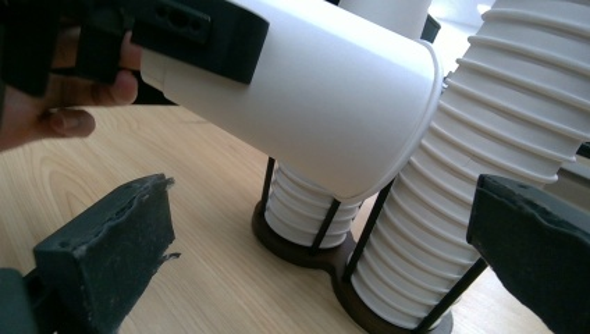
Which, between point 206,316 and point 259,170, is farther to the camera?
point 259,170

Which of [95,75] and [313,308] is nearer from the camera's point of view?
[95,75]

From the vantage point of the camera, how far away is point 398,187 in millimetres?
220

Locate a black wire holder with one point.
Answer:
[306, 253]

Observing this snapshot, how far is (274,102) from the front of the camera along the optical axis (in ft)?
0.373

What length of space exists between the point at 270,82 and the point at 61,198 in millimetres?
244

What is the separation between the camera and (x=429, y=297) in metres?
0.213

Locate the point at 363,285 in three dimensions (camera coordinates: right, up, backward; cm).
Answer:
(5.6, -9.5, -24.0)

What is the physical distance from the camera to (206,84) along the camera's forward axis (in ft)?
0.372

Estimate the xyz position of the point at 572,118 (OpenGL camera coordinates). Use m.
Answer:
(0.144, 0.025, -0.156)

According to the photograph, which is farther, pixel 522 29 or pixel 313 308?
pixel 313 308

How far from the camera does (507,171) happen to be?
17.1cm

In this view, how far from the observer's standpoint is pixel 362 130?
118 mm

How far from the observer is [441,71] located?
12.1 cm

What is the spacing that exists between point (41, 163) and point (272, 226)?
0.230m

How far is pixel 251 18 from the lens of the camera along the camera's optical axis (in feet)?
0.317

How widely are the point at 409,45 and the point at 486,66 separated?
74 mm

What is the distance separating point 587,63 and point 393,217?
0.134 m
